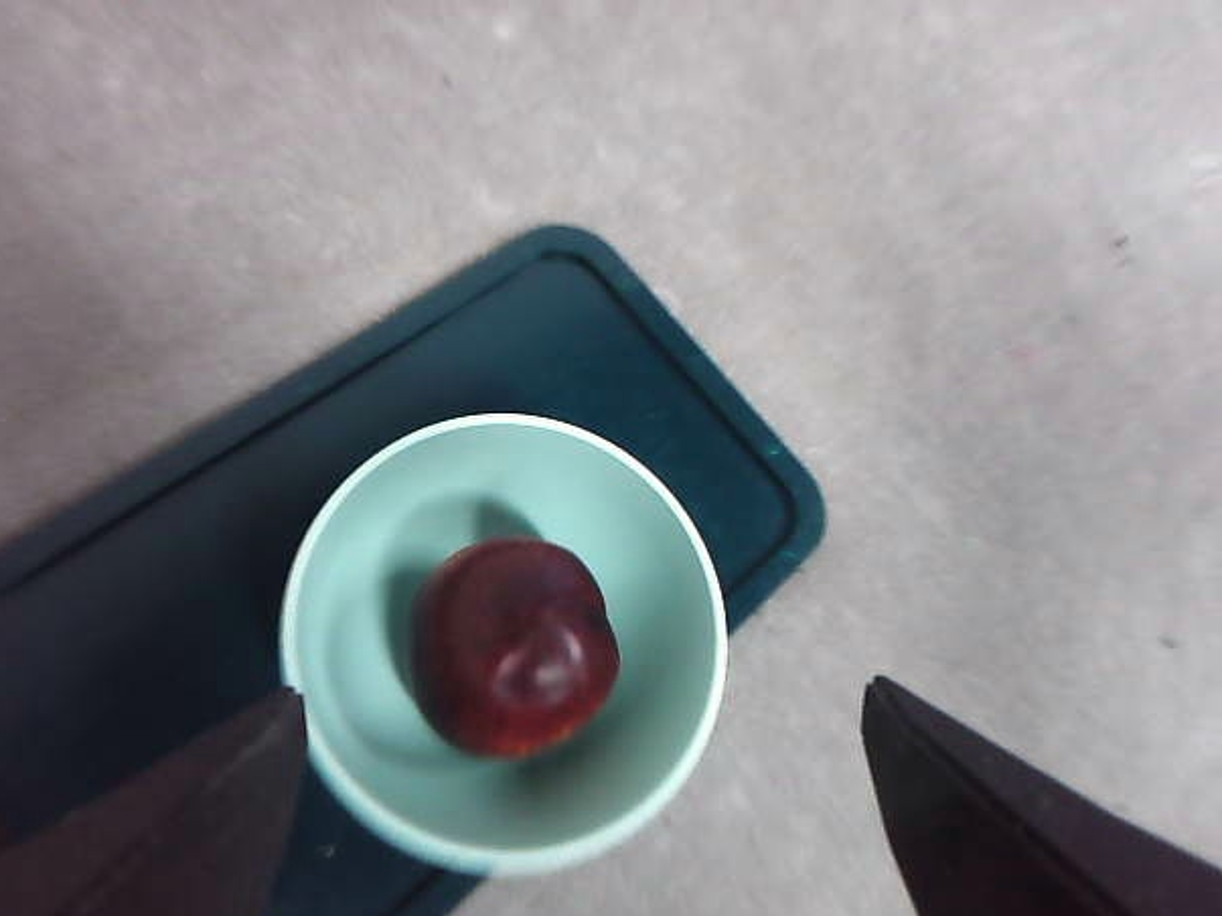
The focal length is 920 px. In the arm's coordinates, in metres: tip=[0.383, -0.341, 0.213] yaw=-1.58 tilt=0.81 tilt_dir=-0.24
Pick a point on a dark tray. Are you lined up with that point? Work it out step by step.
Dark tray: at (118, 598)
Where the gripper would land if it went straight down: (470, 811)
Offset right in the image ≈ -0.106 m
Offset up in the image ≈ 0.060 m
Image right, in the arm's axes = (cos(yaw), sin(yaw)) = (cos(-1.58), sin(-1.58)) = (-0.009, -1.000)
Image up, in the arm's axes = (-sin(yaw), cos(yaw)) = (1.000, -0.009)
Move = offset right · image right + offset up · image up = -0.106 · (-0.009, -1.000) + 0.060 · (1.000, -0.009) = (0.061, 0.105) m
Goal = tip + move = (0.383, -0.341) + (0.061, 0.105) = (0.444, -0.236) m
Distance to move = √(0.061² + 0.105²) = 0.121 m
Lined up (within 0.02 m)? 0.121 ≥ 0.02, so no
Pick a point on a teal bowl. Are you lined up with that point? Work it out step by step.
Teal bowl: at (357, 552)
Where the gripper would land if it went straight down: (470, 811)
Offset right in the image ≈ -0.038 m
Offset up in the image ≈ 0.071 m
Image right, in the arm's axes = (cos(yaw), sin(yaw)) = (cos(-1.58), sin(-1.58)) = (-0.009, -1.000)
Image up, in the arm's axes = (-sin(yaw), cos(yaw)) = (1.000, -0.009)
Move = offset right · image right + offset up · image up = -0.038 · (-0.009, -1.000) + 0.071 · (1.000, -0.009) = (0.071, 0.037) m
Goal = tip + move = (0.383, -0.341) + (0.071, 0.037) = (0.454, -0.304) m
Distance to move = √(0.071² + 0.037²) = 0.080 m
Lined up (within 0.02 m)? 0.080 ≥ 0.02, so no
